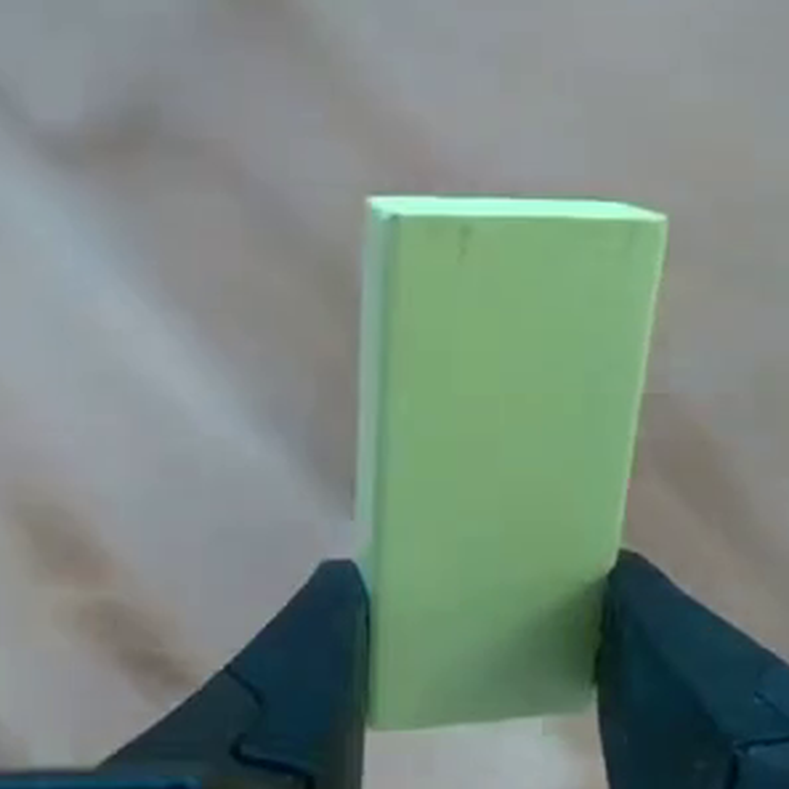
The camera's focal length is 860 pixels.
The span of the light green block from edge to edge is 1.1 in.
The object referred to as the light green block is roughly 2.3 in long.
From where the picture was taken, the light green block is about 3.4 in away.
